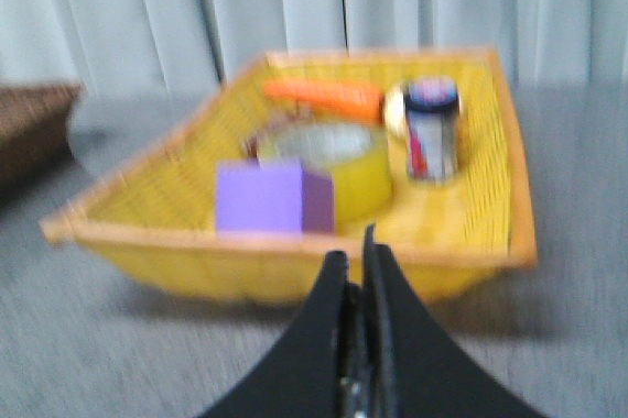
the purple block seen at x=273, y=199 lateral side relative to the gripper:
left
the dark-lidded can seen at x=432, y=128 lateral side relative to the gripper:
right
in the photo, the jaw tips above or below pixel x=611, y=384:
above
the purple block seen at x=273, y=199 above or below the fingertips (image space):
above
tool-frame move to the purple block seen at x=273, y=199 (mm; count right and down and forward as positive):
[-50, 77, 195]
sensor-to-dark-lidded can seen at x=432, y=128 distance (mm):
461
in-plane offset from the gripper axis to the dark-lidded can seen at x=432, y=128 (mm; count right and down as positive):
[65, 80]
